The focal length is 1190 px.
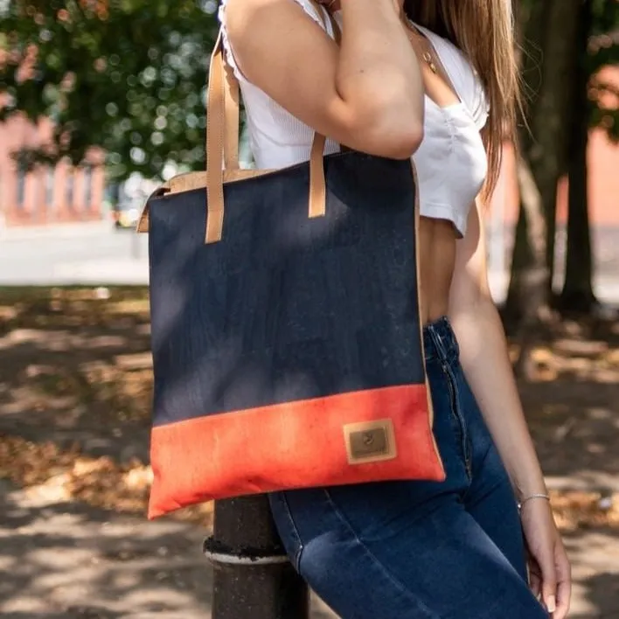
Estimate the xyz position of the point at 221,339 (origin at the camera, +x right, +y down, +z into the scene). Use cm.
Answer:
(-11, 4, 156)

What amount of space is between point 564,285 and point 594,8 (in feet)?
10.9

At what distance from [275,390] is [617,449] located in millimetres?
6011

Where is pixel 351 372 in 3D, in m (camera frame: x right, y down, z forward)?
(0.05, 0.08, 1.50)

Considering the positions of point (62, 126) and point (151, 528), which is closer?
point (151, 528)

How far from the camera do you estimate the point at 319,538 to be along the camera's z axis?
5.09 ft

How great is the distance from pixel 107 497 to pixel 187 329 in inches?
179

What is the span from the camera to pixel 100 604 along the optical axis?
14.5 ft

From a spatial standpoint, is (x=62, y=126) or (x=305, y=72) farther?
(x=62, y=126)

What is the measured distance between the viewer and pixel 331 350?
4.95 ft

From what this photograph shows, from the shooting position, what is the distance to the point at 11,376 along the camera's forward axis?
9062 millimetres

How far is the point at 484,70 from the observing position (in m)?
1.99

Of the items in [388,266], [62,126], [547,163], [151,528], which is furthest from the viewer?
[62,126]

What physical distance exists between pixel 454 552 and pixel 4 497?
4.72m

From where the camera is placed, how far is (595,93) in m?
15.8

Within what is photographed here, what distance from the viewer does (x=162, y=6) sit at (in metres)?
13.4

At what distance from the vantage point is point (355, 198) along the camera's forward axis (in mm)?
1517

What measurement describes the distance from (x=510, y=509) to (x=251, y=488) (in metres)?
0.46

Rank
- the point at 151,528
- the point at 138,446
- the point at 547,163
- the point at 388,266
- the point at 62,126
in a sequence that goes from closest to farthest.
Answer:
the point at 388,266
the point at 151,528
the point at 138,446
the point at 547,163
the point at 62,126

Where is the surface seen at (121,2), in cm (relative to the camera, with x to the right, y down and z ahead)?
(-202, -329, 1277)

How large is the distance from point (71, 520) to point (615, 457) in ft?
10.6

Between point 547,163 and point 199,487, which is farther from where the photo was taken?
point 547,163

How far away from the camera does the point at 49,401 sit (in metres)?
8.26
